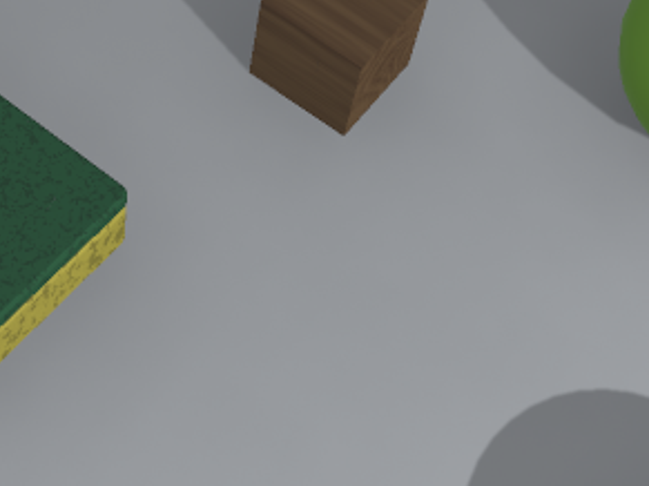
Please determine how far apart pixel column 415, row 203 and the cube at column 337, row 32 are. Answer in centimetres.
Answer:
5.5cm
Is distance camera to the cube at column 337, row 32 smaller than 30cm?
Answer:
no
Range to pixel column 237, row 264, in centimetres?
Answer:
44.7cm
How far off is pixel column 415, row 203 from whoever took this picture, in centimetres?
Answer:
46.4cm
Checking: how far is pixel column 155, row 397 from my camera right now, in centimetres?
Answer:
42.4cm
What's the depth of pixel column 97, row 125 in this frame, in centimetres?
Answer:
46.2cm
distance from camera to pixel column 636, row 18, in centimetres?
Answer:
45.2cm
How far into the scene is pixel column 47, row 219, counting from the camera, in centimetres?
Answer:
41.6cm
